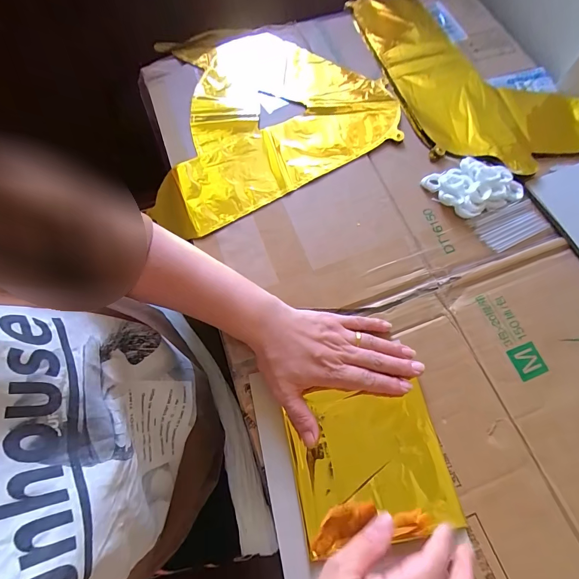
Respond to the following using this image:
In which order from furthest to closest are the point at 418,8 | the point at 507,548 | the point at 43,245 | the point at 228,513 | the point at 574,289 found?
the point at 418,8, the point at 228,513, the point at 574,289, the point at 507,548, the point at 43,245

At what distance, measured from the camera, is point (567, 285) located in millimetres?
379

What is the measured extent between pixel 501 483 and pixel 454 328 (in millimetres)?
150

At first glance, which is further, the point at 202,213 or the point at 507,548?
the point at 202,213

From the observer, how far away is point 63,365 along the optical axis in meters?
0.223

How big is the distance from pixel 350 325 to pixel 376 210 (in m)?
0.159

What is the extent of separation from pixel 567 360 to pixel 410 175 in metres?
0.276

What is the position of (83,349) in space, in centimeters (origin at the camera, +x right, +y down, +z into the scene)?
(-15.4, 4.5, 24.4)

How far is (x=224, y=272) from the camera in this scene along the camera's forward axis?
30.8 cm

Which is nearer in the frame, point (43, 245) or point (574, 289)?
point (43, 245)

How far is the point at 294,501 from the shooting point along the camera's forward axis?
1.004 feet

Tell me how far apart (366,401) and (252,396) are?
115 mm

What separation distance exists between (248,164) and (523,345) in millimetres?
389

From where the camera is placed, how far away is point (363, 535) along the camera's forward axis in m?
0.261

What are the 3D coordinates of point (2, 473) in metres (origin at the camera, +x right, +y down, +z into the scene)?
(-0.161, 0.104, 0.184)

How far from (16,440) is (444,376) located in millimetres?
354

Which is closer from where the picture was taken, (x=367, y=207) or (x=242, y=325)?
(x=242, y=325)

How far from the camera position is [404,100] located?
0.486m

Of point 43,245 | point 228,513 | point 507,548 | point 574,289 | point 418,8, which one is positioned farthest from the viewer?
point 418,8

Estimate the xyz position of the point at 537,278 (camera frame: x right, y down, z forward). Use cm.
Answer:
(28.9, -1.3, 38.3)

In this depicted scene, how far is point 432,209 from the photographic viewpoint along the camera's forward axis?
0.413 metres

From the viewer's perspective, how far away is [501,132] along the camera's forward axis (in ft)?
1.494

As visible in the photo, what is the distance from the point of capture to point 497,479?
308 millimetres
